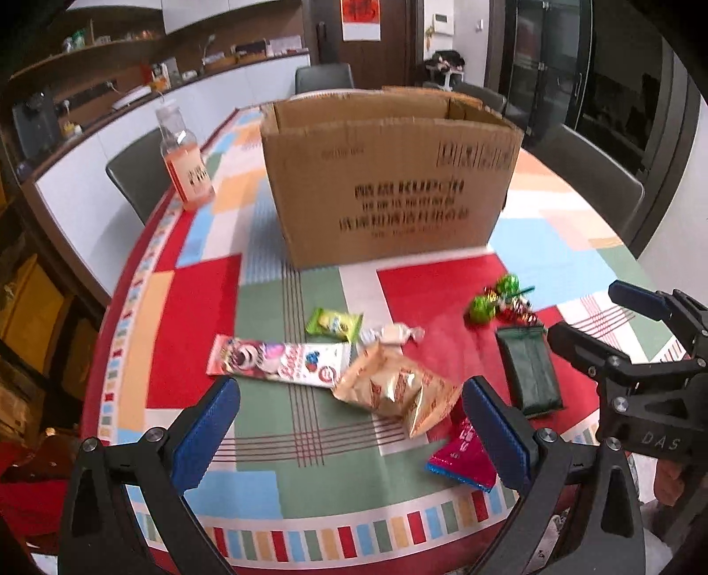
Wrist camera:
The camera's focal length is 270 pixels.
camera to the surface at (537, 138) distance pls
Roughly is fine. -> 121 centimetres.
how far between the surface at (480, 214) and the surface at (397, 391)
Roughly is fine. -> 20 centimetres.
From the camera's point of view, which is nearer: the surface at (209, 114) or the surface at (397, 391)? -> The surface at (397, 391).
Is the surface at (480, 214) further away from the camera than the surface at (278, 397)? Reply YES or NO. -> YES.
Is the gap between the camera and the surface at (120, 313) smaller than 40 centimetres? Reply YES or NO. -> YES.
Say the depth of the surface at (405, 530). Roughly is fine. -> 14 centimetres.
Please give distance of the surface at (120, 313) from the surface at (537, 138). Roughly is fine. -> 208 centimetres.
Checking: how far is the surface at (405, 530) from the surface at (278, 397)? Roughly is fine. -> 14 centimetres.
